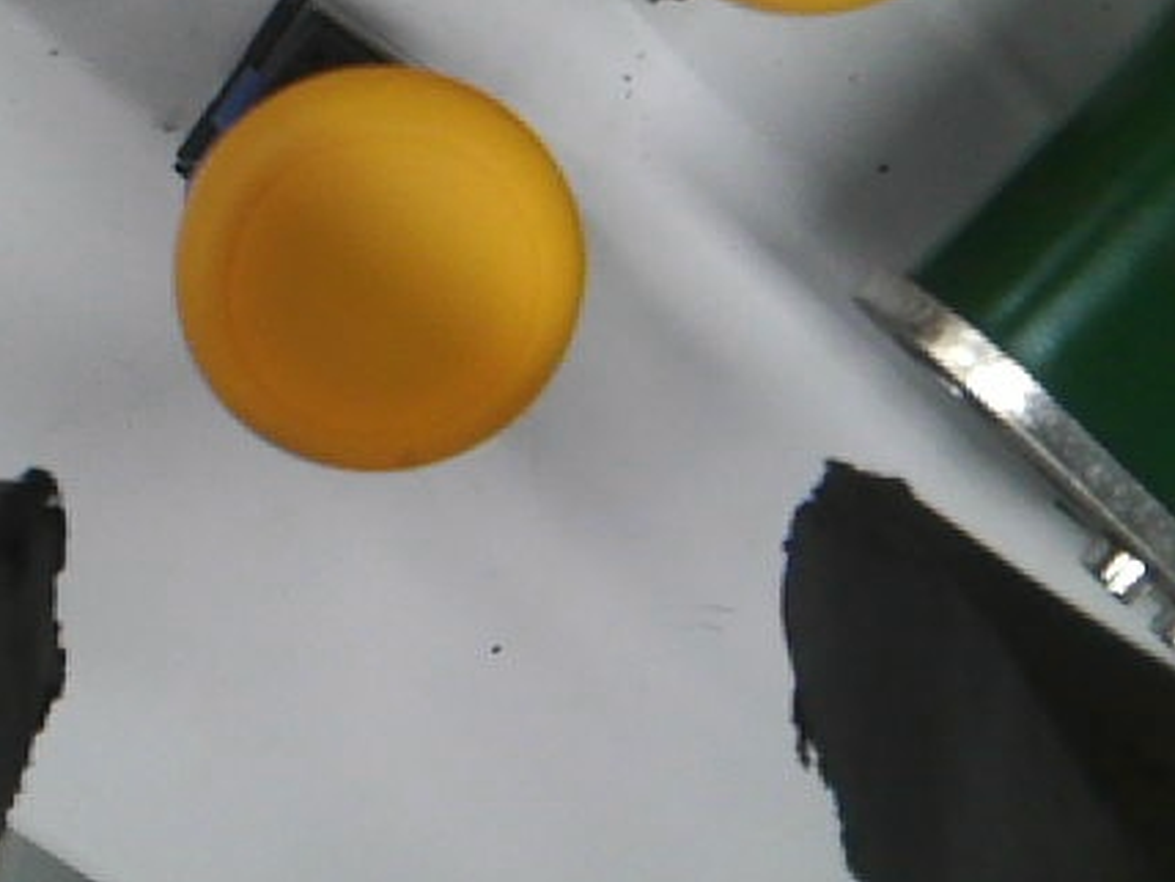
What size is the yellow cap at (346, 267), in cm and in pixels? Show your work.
Physical span ≈ 3.8 cm
Edge pixels: (177, 267), (583, 267)
Apparent span = 583 - 177 = 406 px
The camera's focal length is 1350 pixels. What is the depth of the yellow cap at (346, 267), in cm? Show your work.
Distance from the camera = focal length * physical span / apparent span = 1350 * 3.8 / 406 = 12.6 cm
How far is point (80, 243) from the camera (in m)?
0.197
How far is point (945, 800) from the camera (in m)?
0.104
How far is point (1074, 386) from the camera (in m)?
0.140
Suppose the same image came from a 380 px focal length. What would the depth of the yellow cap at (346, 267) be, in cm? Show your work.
Distance from the camera = focal length * physical span / apparent span = 380 * 3.8 / 406 = 3.6 cm
